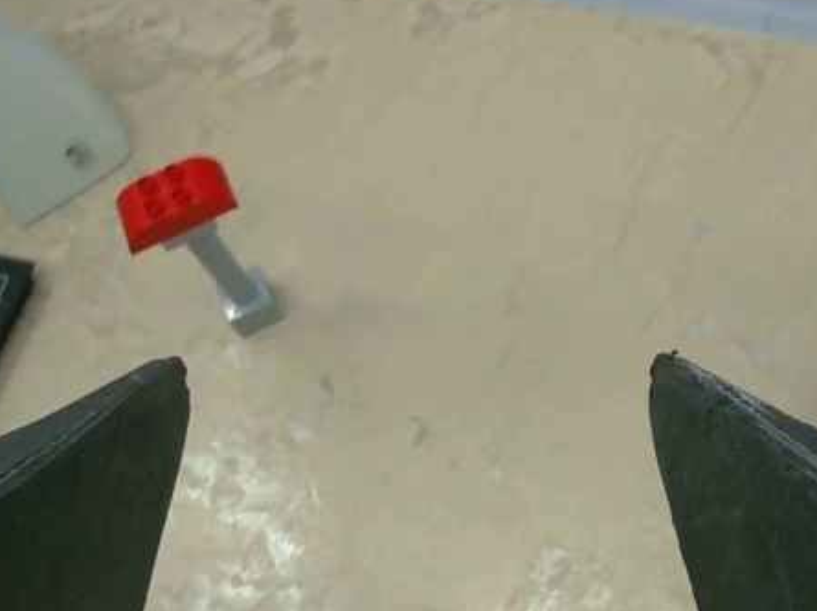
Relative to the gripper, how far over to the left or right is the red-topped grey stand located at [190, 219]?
Left by 4.7 inches.
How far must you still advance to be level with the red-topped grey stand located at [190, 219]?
About 9.0 inches.
